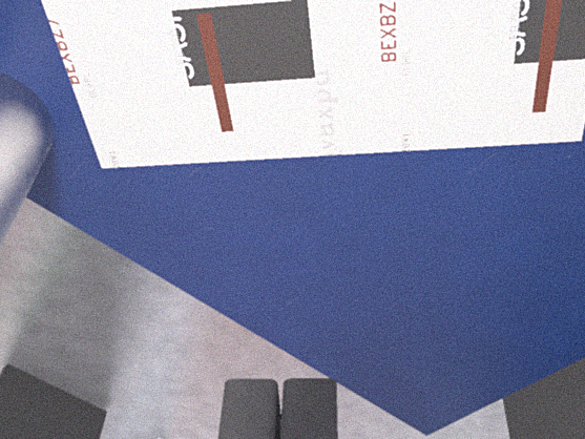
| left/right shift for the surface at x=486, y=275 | Right: 5.1 inches. |
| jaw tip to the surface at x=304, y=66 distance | 12.4 inches. |
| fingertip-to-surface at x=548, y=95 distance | 13.6 inches. |
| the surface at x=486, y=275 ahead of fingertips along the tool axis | 11.9 inches. |
